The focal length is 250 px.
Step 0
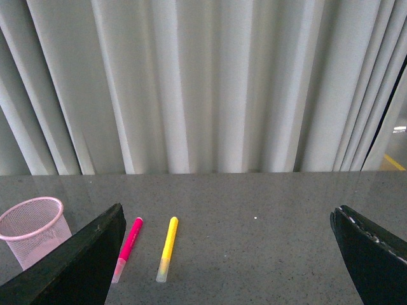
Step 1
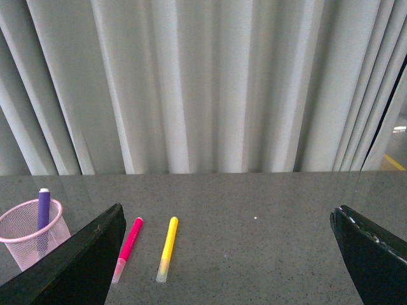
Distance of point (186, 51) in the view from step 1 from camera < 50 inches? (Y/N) Y
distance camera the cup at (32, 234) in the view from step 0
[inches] 13.6 inches
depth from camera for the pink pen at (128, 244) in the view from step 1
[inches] 17.4 inches
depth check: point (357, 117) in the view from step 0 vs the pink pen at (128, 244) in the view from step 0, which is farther Point (357, 117) in the view from step 0
